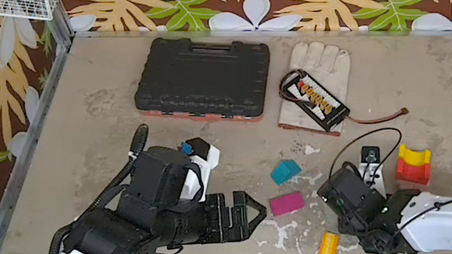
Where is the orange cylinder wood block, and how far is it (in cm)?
(326, 252), 88.1 cm
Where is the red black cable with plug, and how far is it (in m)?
(404, 110), 1.084 m
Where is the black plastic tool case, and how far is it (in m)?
(178, 77), 1.094 m
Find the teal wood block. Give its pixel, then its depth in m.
(281, 173), 0.977 m
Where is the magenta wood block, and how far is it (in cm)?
(292, 202), 96.2 cm
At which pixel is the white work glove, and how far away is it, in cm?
(328, 65), 115.1 cm
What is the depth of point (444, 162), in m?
1.009
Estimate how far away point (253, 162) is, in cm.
101.2
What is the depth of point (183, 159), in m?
0.634
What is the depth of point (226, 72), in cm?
109.6
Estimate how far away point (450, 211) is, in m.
0.610
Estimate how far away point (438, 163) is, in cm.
100.9
